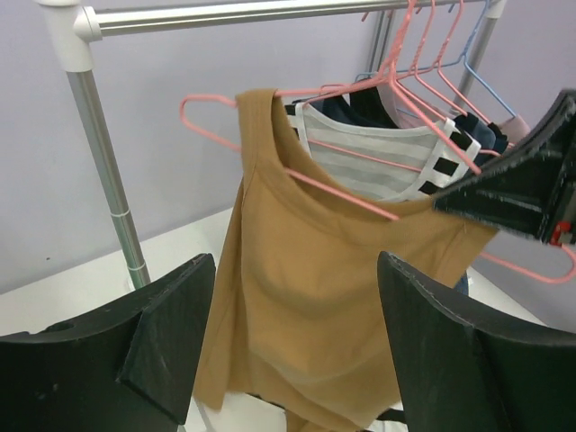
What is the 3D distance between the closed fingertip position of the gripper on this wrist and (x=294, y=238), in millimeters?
206

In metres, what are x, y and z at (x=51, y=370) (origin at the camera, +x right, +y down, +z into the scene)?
(-0.037, 0.023, 0.053)

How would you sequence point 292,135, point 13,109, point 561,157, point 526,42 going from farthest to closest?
1. point 526,42
2. point 13,109
3. point 292,135
4. point 561,157

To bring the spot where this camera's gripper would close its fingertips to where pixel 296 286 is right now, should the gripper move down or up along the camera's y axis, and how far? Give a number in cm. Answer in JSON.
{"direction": "down", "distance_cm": 5.1}

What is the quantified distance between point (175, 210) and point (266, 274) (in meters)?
0.56

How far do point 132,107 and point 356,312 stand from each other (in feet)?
1.84

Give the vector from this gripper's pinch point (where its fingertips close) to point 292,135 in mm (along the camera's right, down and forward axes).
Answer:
(-1, -98, 193)

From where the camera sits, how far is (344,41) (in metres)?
0.85

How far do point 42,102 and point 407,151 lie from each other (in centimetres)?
58.5

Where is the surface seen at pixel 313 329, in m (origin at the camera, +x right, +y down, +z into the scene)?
(0.022, 0.120, 0.373)

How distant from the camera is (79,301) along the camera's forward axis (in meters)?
0.71

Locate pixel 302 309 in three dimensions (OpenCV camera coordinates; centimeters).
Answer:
(1.1, 9.6, 36.4)

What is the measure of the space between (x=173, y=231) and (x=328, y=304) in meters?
0.62

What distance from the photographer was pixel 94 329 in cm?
7.0

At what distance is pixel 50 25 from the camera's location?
26.6cm

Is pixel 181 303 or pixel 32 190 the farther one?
pixel 32 190

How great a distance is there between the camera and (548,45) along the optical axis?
0.60m

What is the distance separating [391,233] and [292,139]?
13.0 centimetres

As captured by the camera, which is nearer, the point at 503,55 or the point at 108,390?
the point at 108,390

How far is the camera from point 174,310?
0.10m

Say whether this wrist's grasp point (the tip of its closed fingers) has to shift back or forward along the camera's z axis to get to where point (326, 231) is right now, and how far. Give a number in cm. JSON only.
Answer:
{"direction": "forward", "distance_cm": 20.1}

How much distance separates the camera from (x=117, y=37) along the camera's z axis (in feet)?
1.88

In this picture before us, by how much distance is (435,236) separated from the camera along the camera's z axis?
0.999ft

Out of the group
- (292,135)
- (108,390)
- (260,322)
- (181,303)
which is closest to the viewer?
(108,390)

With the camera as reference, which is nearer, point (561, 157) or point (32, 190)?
point (561, 157)

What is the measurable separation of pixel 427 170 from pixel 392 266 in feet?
1.37

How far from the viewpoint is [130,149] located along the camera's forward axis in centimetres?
69.9
